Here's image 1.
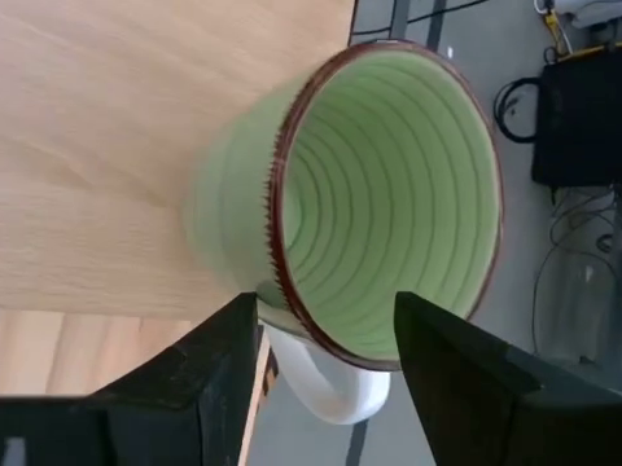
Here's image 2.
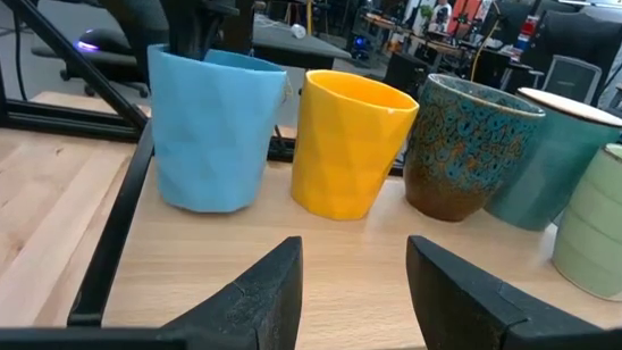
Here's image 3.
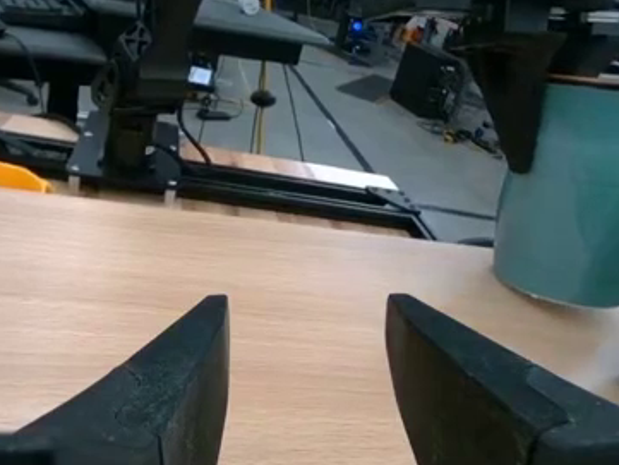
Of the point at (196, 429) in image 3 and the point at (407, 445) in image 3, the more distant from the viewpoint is the point at (407, 445) in image 3.
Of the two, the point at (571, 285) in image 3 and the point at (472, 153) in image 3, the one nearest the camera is the point at (571, 285) in image 3.
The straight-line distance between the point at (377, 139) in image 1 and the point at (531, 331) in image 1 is 2.36 m.
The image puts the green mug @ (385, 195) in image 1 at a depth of 0.16 m.
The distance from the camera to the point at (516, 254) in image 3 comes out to 0.33 m.
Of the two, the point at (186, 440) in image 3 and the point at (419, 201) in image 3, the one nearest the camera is the point at (186, 440) in image 3.
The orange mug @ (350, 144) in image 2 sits 0.26 m from the camera.
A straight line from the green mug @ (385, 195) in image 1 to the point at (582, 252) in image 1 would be 2.74 m long.
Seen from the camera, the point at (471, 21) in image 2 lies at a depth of 3.83 m.
